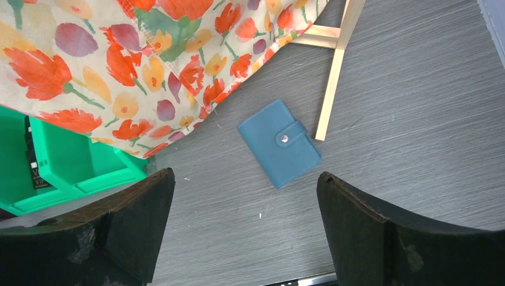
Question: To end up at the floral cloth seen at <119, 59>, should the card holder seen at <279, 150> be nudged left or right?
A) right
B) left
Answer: B) left

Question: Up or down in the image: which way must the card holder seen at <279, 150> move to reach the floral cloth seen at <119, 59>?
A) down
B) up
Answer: B) up

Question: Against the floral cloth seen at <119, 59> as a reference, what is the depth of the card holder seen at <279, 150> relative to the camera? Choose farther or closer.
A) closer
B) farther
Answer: B) farther

